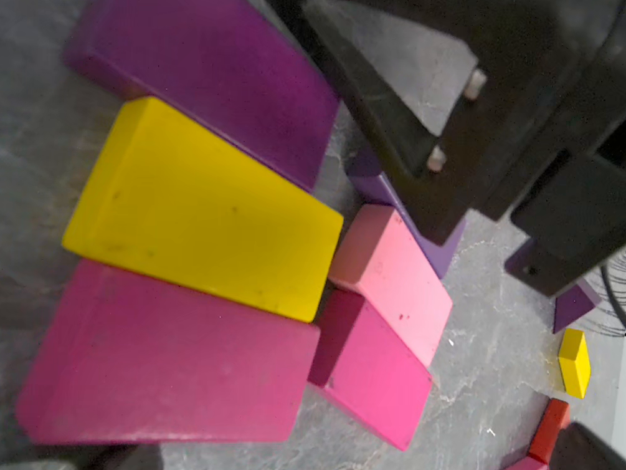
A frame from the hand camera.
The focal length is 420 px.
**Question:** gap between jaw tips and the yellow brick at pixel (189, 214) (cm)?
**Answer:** 6.0 centimetres

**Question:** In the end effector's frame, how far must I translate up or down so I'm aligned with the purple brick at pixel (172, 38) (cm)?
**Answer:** Up 7.8 centimetres

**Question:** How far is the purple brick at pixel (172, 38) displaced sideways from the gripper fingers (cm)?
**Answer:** Left 3.5 centimetres

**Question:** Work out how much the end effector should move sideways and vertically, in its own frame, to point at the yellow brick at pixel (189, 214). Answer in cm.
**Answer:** Left 3.4 centimetres / up 4.8 centimetres

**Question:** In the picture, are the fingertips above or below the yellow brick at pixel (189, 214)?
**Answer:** Below

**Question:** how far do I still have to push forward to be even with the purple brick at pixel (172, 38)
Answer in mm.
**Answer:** 23 millimetres

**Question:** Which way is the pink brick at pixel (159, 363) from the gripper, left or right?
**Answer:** Left

